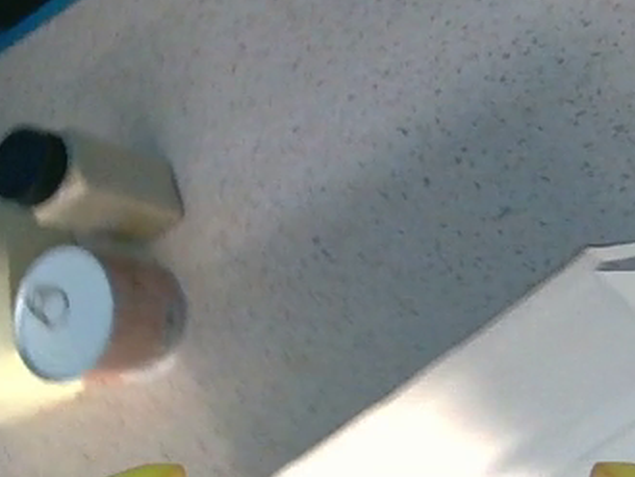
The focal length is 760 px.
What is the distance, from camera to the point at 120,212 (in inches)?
17.37

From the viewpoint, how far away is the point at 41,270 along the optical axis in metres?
0.44

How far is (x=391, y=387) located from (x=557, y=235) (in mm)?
115

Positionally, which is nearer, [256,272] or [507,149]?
[507,149]

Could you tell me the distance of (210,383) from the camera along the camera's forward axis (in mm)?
447

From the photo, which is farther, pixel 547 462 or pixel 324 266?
pixel 324 266

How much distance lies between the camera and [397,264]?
40.0 cm

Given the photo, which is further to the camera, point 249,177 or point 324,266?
point 249,177

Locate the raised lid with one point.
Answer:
(451, 456)

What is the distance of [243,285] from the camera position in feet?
1.47

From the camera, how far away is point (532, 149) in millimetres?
374

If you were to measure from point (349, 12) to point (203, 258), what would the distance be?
172 millimetres

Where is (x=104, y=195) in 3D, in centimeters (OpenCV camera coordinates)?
(-11.6, -2.4, 42.3)

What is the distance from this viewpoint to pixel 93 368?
41.6 cm

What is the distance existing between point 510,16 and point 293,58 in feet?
0.44

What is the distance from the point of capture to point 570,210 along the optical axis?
0.36 m

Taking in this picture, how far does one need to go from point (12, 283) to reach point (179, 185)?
0.11 m

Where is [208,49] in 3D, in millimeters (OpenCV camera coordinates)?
(-70, -123, 493)
